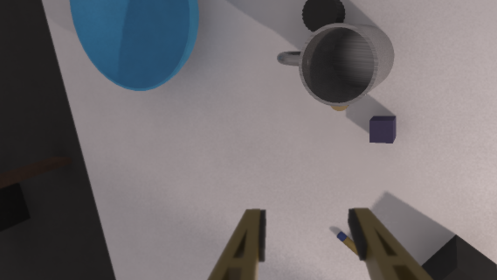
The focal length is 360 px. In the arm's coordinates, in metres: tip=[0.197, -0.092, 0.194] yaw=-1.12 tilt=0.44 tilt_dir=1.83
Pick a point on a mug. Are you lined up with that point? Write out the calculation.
Mug: pixel (342, 62)
Going straight down, the gripper lands at: (403, 88)
Gap right in the image ≈ -0.065 m
Gap up in the image ≈ 0.025 m
Image right, in the arm's axes = (cos(yaw), sin(yaw)) = (cos(-1.12), sin(-1.12)) = (0.436, -0.900)
Image up, in the arm's axes = (-sin(yaw), cos(yaw)) = (0.900, 0.436)
Move = gap right * image right + gap up * image up = -0.065 * (0.436, -0.900) + 0.025 * (0.900, 0.436) = (-0.006, 0.069) m
New position = tip + move = (0.197, -0.092) + (-0.006, 0.069) = (0.191, -0.023) m
Length of the move = sqrt((-0.006)^2 + 0.069^2) = 0.069 m
Lined up (within 0.02 m)? 0.069 >= 0.02, so no
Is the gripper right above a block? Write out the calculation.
Block: pixel (465, 275)
Going straight down, the gripper lands at: (403, 88)
Gap right in the image ≈ 0.079 m
Gap up in the image ≈ -0.161 m
Image right, in the arm's axes = (cos(yaw), sin(yaw)) = (cos(-1.12), sin(-1.12)) = (0.436, -0.900)
Image up, in the arm's axes = (-sin(yaw), cos(yaw)) = (0.900, 0.436)
Move = gap right * image right + gap up * image up = 0.079 * (0.436, -0.900) + (-0.161) * (0.900, 0.436) = (-0.110, -0.141) m
New position = tip + move = (0.197, -0.092) + (-0.110, -0.141) = (0.087, -0.233) m
Length of the move = sqrt((-0.110)^2 + (-0.141)^2) = 0.179 m
Lined up (within 0.02 m)? 0.179 >= 0.02, so no
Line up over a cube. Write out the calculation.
Cube: pixel (383, 129)
Going straight down, the gripper lands at: (403, 88)
Gap right in the image ≈ -0.014 m
Gap up in the image ≈ -0.039 m
Image right, in the arm's axes = (cos(yaw), sin(yaw)) = (cos(-1.12), sin(-1.12)) = (0.436, -0.900)
Image up, in the arm's axes = (-sin(yaw), cos(yaw)) = (0.900, 0.436)
Move = gap right * image right + gap up * image up = -0.014 * (0.436, -0.900) + (-0.039) * (0.900, 0.436) = (-0.041, -0.004) m
New position = tip + move = (0.197, -0.092) + (-0.041, -0.004) = (0.156, -0.096) m
Length of the move = sqrt((-0.041)^2 + (-0.004)^2) = 0.041 m
Lined up before moving (within 0.02 m)? 0.041 >= 0.02, so no
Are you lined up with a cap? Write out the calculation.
Cap: pixel (322, 11)
Going straight down, the gripper lands at: (403, 88)
Gap right in the image ≈ -0.080 m
Gap up in the image ≈ 0.075 m
Image right, in the arm's axes = (cos(yaw), sin(yaw)) = (cos(-1.12), sin(-1.12)) = (0.436, -0.900)
Image up, in the arm's axes = (-sin(yaw), cos(yaw)) = (0.900, 0.436)
Move = gap right * image right + gap up * image up = -0.080 * (0.436, -0.900) + 0.075 * (0.900, 0.436) = (0.033, 0.105) m
New position = tip + move = (0.197, -0.092) + (0.033, 0.105) = (0.230, 0.013) m
Length of the move = sqrt(0.033^2 + 0.105^2) = 0.110 m
Lined up (within 0.02 m)? 0.110 >= 0.02, so no
